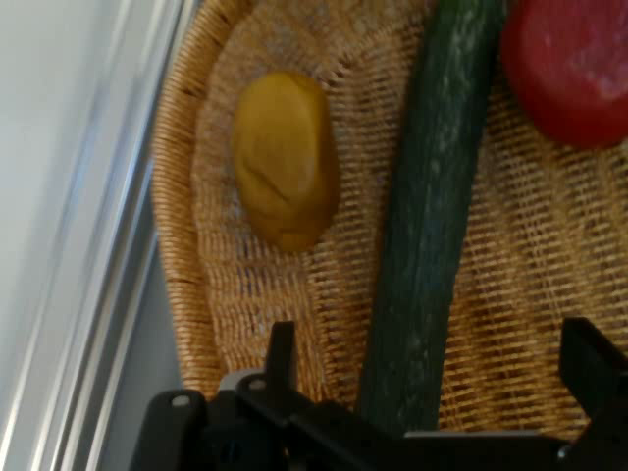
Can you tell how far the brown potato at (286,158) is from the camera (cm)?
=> 28.5
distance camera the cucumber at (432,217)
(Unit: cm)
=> 26.9
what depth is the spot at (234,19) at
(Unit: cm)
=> 30.3
